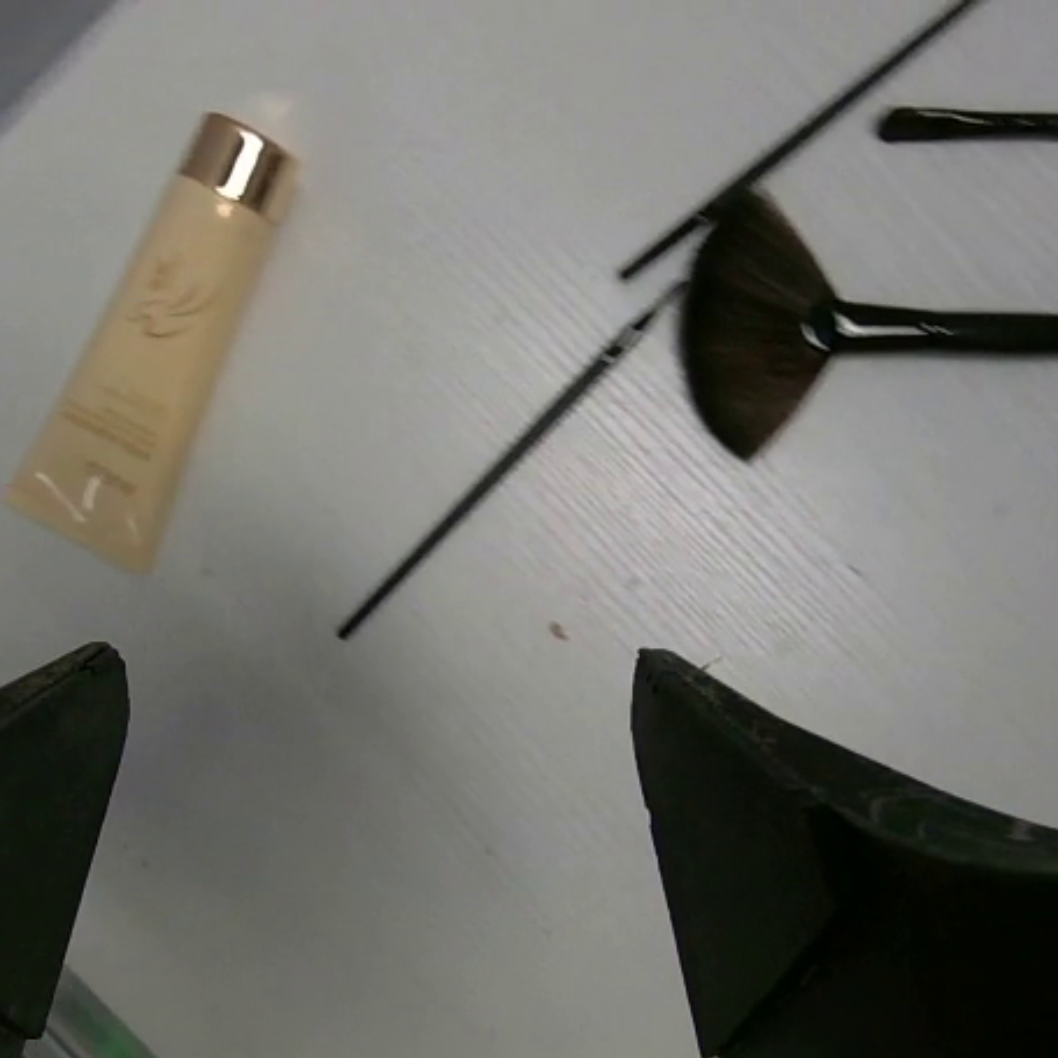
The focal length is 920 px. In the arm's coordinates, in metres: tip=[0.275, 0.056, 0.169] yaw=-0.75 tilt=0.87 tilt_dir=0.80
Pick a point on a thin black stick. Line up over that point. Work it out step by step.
Thin black stick: at (496, 473)
Spot straight below the gripper: (388, 609)
Offset right in the picture ≈ 0.036 m
Offset up in the picture ≈ 0.046 m
Picture right, in the arm's axes = (cos(yaw), sin(yaw)) = (cos(-0.75), sin(-0.75)) = (0.732, -0.682)
Picture up, in the arm's axes = (-sin(yaw), cos(yaw)) = (0.682, 0.732)
Move = offset right · picture right + offset up · picture up = 0.036 · (0.732, -0.682) + 0.046 · (0.682, 0.732) = (0.058, 0.009) m
New position = tip + move = (0.275, 0.056) + (0.058, 0.009) = (0.333, 0.065) m
Length of the move = √(0.058² + 0.009²) = 0.059 m
Lined up before moving (within 0.02 m)? 0.059 ≥ 0.02, so no
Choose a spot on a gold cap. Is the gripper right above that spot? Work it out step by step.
Gold cap: at (236, 161)
Spot straight below the gripper: (388, 609)
Offset right in the picture ≈ -0.048 m
Offset up in the picture ≈ 0.143 m
Picture right, in the arm's axes = (cos(yaw), sin(yaw)) = (cos(-0.75), sin(-0.75)) = (0.732, -0.682)
Picture up, in the arm's axes = (-sin(yaw), cos(yaw)) = (0.682, 0.732)
Move = offset right · picture right + offset up · picture up = -0.048 · (0.732, -0.682) + 0.143 · (0.682, 0.732) = (0.062, 0.137) m
New position = tip + move = (0.275, 0.056) + (0.062, 0.137) = (0.337, 0.193) m
Length of the move = √(0.062² + 0.137²) = 0.150 m
Lined up (within 0.02 m)? 0.150 ≥ 0.02, so no
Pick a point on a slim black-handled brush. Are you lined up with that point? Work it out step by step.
Slim black-handled brush: at (1031, 122)
Spot straight below the gripper: (388, 609)
Offset right in the picture ≈ 0.212 m
Offset up in the picture ≈ 0.160 m
Picture right, in the arm's axes = (cos(yaw), sin(yaw)) = (cos(-0.75), sin(-0.75)) = (0.732, -0.682)
Picture up, in the arm's axes = (-sin(yaw), cos(yaw)) = (0.682, 0.732)
Move = offset right · picture right + offset up · picture up = 0.212 · (0.732, -0.682) + 0.160 · (0.682, 0.732) = (0.264, -0.027) m
New position = tip + move = (0.275, 0.056) + (0.264, -0.027) = (0.539, 0.029) m
Length of the move = √(0.264² + (-0.027)²) = 0.265 m
Lined up (within 0.02 m)? 0.265 ≥ 0.02, so no
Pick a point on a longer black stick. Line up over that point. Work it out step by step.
Longer black stick: at (798, 140)
Spot straight below the gripper: (388, 609)
Offset right in the picture ≈ 0.136 m
Offset up in the picture ≈ 0.156 m
Picture right, in the arm's axes = (cos(yaw), sin(yaw)) = (cos(-0.75), sin(-0.75)) = (0.732, -0.682)
Picture up, in the arm's axes = (-sin(yaw), cos(yaw)) = (0.682, 0.732)
Move = offset right · picture right + offset up · picture up = 0.136 · (0.732, -0.682) + 0.156 · (0.682, 0.732) = (0.206, 0.021) m
New position = tip + move = (0.275, 0.056) + (0.206, 0.021) = (0.481, 0.077) m
Length of the move = √(0.206² + 0.021²) = 0.207 m
Lined up before moving (within 0.02 m)? 0.207 ≥ 0.02, so no
